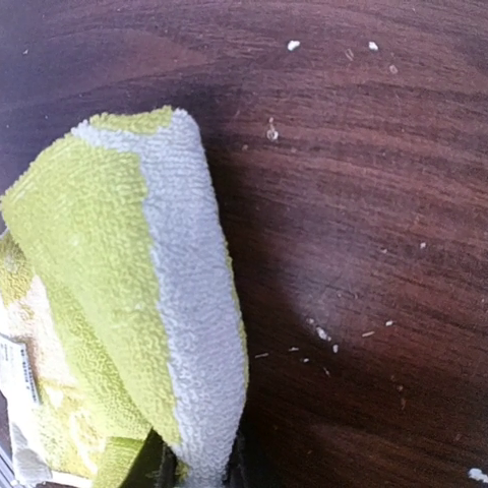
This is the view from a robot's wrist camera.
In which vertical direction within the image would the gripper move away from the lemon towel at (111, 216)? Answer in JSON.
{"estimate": "down"}
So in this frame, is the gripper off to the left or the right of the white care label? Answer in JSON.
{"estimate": "right"}
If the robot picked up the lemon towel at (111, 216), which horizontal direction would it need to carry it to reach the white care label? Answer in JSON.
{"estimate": "left"}
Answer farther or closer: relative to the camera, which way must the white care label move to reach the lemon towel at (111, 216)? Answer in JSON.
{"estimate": "closer"}
